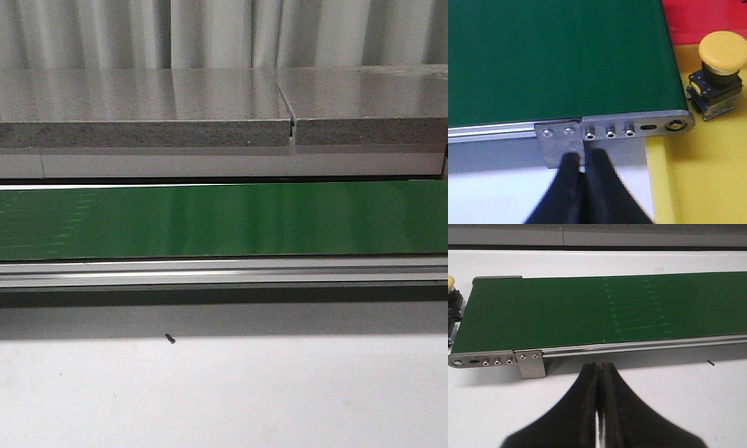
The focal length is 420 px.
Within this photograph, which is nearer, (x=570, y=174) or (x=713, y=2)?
(x=570, y=174)

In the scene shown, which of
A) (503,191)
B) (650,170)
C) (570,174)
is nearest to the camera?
(570,174)

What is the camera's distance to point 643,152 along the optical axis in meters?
0.36

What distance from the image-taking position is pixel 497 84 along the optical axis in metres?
0.32

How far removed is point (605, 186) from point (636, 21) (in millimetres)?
270

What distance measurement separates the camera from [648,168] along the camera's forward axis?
32.1 cm

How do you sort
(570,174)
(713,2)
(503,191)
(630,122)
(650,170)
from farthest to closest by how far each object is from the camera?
1. (713,2)
2. (503,191)
3. (650,170)
4. (630,122)
5. (570,174)

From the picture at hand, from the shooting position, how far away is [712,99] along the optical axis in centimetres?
34.3

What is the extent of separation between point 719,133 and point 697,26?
122mm

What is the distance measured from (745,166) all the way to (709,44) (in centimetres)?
10.4

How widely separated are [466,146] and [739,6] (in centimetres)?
30.8

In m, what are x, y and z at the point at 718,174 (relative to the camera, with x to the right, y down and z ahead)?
(0.096, 0.049, 0.345)

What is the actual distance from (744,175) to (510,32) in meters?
0.22

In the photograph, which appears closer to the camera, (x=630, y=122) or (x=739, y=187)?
(x=630, y=122)

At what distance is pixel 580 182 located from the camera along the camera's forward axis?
3.78 inches

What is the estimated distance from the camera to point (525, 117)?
29.8 centimetres

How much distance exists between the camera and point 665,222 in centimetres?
30.0

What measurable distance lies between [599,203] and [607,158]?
0.81 inches

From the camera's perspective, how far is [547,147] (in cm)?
32.2

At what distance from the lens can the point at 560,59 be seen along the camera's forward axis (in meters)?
0.33

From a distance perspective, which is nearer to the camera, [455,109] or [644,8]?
[455,109]

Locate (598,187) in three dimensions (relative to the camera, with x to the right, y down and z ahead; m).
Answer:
(0.000, 0.016, 0.093)

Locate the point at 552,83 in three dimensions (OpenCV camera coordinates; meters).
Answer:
(-0.034, -0.021, 0.313)
